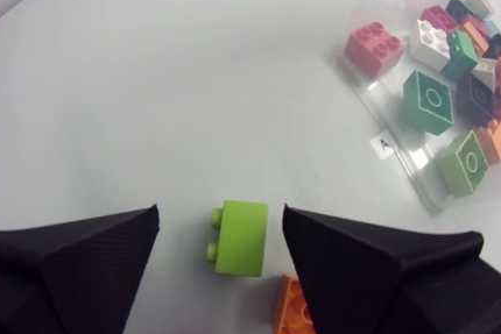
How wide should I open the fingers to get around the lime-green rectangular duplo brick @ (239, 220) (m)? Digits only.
0.019
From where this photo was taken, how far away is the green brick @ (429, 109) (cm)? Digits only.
12.7
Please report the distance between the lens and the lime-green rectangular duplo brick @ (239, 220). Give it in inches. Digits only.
4.1
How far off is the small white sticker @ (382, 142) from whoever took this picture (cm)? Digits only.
14.4
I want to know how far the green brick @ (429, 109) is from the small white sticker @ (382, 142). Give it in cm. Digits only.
4.0
